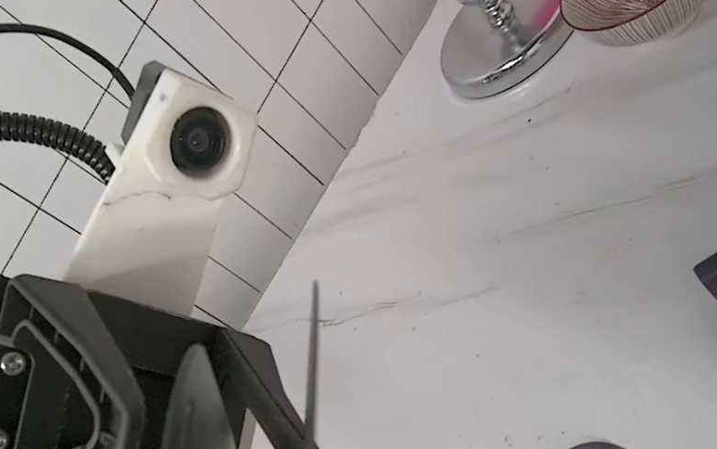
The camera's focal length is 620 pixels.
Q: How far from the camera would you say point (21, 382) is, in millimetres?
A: 162 millimetres
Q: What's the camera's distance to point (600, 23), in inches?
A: 22.4 inches
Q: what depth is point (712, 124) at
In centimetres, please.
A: 49.5 centimetres
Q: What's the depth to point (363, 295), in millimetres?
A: 637 millimetres
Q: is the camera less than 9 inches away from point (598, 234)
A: nope
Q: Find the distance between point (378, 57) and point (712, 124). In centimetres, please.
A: 47.6 centimetres
